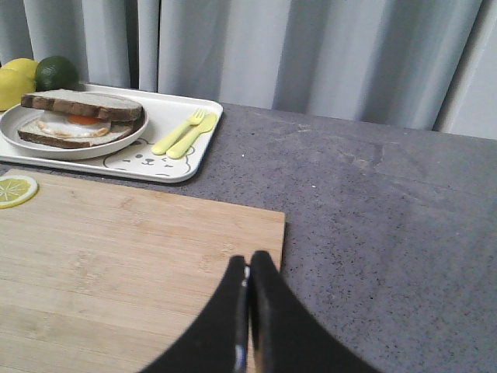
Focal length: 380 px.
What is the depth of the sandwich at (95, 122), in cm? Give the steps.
Real size ≈ 13.3 cm
Endpoints: (40, 116), (137, 127)
Size in the image = sqrt((137 - 40)^2 + (127 - 116)^2) = 98 px
Depth = focal length * real size / size in the image = 380 * 13.3 / 98 = 51.6 cm
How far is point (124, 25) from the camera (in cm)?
70.6
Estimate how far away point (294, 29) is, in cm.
67.0
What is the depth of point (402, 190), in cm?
52.1
